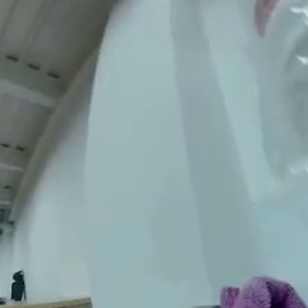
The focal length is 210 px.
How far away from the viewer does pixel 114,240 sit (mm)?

603mm

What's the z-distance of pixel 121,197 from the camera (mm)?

621mm

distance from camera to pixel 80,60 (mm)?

2500mm

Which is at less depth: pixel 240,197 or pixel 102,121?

pixel 240,197

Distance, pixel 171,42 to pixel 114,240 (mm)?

603mm

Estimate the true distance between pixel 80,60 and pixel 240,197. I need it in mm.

2503mm

